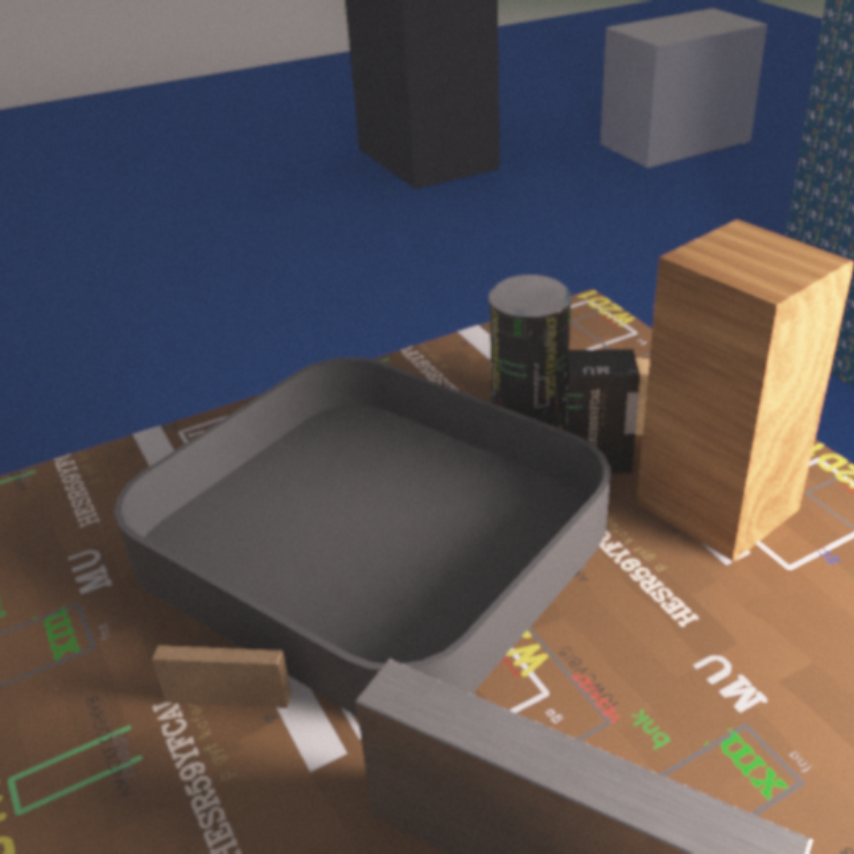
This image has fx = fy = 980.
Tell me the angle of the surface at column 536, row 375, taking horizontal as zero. ~90°
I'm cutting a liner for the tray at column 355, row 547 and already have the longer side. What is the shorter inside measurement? ~25cm
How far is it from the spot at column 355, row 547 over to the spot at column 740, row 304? ~32cm
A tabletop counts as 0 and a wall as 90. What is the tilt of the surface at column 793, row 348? ~90°
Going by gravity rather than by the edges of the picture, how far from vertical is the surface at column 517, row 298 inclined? ~90°
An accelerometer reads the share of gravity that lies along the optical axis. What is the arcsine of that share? ~36°
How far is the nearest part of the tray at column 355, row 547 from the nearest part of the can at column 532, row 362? ~3cm
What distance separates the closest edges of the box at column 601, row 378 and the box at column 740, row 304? ~3cm
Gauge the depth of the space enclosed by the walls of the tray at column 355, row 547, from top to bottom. ~5cm
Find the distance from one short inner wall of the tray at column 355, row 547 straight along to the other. ~28cm
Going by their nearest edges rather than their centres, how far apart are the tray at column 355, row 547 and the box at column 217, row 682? ~1cm
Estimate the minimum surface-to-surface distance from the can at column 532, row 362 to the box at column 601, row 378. ~2cm
